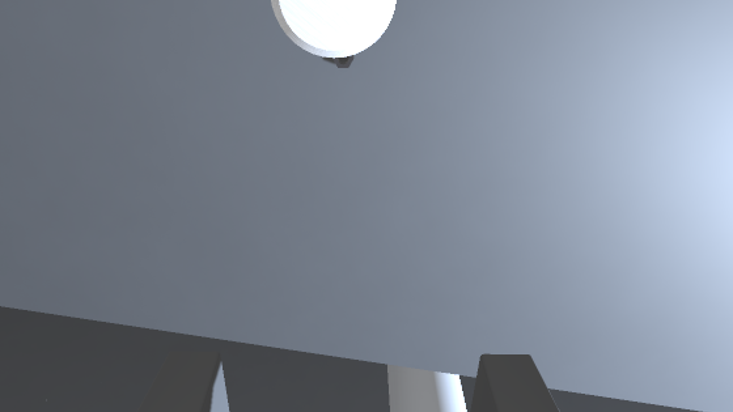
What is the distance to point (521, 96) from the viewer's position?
364 mm

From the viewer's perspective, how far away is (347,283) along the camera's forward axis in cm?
44.7

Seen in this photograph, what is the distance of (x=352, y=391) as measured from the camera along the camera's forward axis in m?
0.736

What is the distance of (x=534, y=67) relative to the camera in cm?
35.4

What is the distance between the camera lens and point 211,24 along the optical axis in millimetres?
336

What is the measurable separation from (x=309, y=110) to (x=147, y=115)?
0.399 ft

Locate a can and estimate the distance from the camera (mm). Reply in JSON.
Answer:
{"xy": [333, 5], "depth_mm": 206}

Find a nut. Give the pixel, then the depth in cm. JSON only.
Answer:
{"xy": [343, 63], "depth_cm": 34.6}

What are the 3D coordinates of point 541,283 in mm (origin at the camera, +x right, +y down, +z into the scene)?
(155, 69, 449)

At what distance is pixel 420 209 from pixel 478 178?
5.2cm

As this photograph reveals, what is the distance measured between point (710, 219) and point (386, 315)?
28.2cm

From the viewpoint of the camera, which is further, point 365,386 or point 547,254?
point 365,386

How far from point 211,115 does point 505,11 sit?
220mm

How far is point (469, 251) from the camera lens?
43.2cm

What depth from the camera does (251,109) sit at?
14.41 inches

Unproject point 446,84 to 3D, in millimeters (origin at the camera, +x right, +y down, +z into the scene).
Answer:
(58, -87, 359)

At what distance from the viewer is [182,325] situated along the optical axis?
1.545 feet
